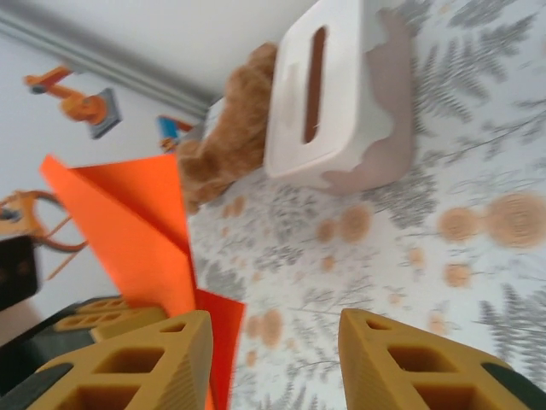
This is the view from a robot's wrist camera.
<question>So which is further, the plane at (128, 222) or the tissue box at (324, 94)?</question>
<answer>The tissue box is the more distant one.</answer>
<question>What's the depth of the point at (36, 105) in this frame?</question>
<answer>That's 67.4 cm.</answer>
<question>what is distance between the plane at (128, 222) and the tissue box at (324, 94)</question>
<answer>That's roughly 20.3 cm.</answer>
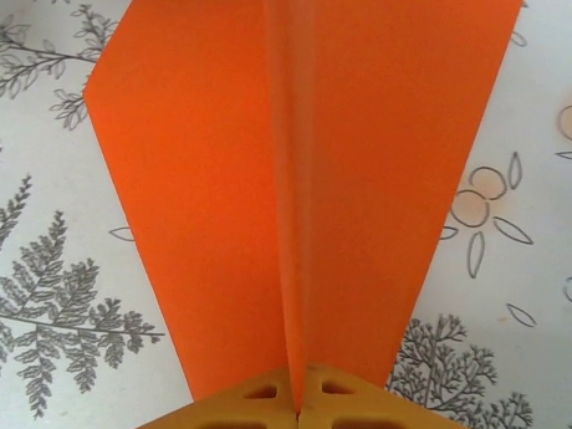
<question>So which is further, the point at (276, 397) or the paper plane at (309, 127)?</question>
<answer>The paper plane at (309, 127) is the more distant one.</answer>
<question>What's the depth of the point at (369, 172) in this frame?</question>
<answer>That's 11.8 cm.</answer>
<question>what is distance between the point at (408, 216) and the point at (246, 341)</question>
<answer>That's roughly 4.8 cm.</answer>
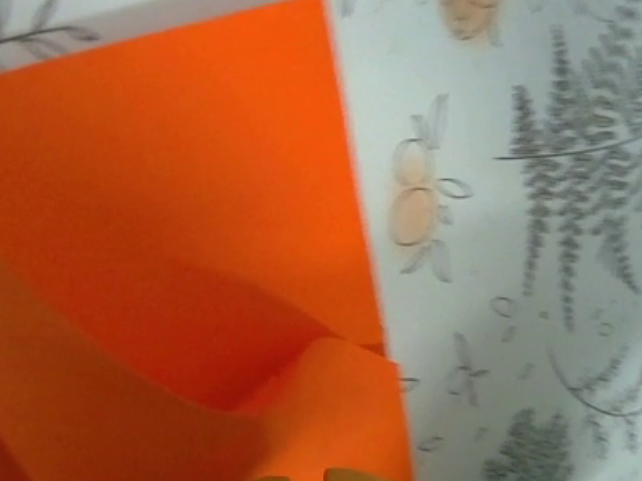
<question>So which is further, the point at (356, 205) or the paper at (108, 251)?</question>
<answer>The point at (356, 205) is the more distant one.</answer>
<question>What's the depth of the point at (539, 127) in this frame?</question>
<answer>That's 14.7 cm.</answer>
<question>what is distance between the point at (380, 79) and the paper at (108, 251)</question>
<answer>That's roughly 5.6 cm.</answer>
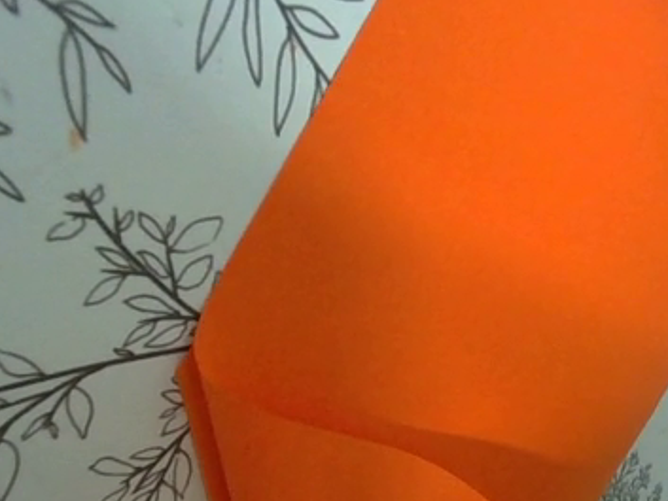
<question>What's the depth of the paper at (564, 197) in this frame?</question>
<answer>That's 10.1 cm.</answer>
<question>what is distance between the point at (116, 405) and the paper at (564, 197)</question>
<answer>That's roughly 6.5 cm.</answer>
